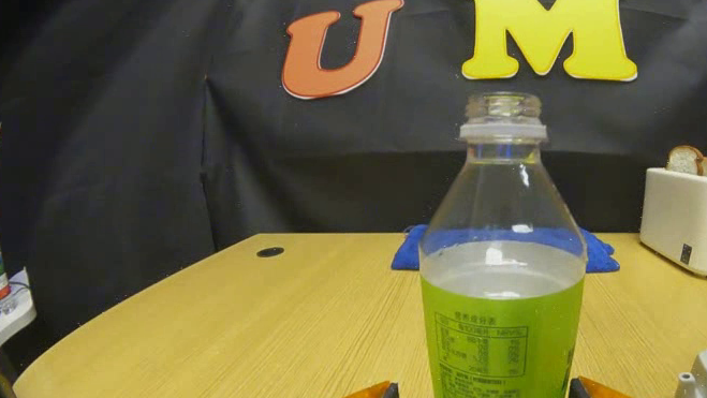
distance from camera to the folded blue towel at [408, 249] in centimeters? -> 49.6
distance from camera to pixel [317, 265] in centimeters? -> 50.4
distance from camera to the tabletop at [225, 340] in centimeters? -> 30.1
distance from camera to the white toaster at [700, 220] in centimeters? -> 25.3
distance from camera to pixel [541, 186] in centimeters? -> 9.4
